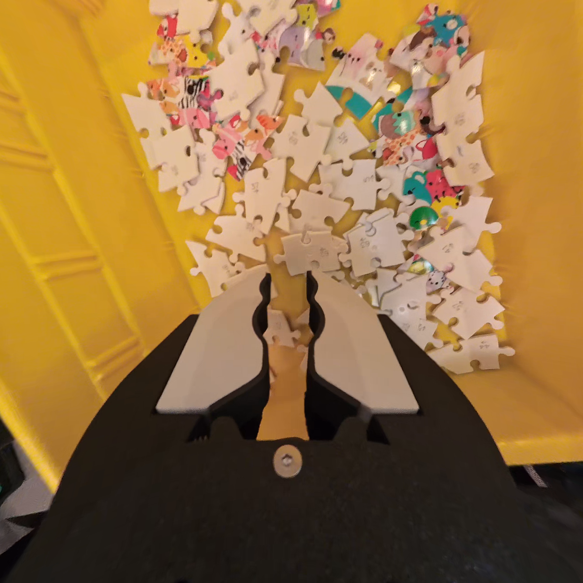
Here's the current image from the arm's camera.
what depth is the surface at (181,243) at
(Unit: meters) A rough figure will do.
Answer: About 0.16 m
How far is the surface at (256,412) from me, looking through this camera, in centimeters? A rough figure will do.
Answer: About 7 cm
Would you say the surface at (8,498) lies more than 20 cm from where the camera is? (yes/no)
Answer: Yes
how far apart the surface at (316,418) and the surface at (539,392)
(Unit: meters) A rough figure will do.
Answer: About 0.12 m
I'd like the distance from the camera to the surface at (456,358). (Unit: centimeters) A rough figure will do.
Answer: About 15 cm
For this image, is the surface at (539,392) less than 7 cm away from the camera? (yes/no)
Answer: No
